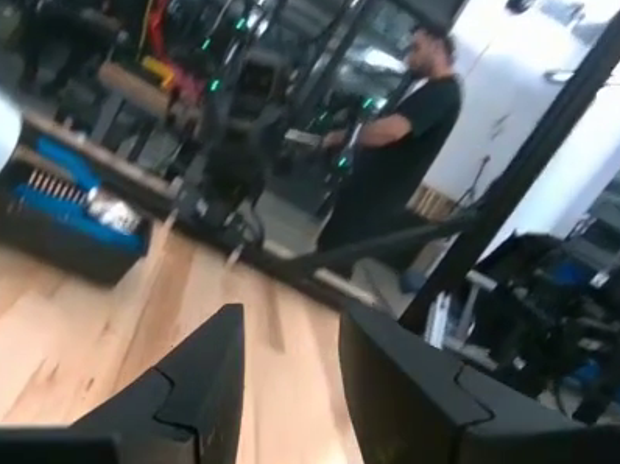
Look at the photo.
The small black tray at (21, 226) is at a depth of 46 cm.
Relative to the gripper, the small black tray at (21, 226) is on the left.
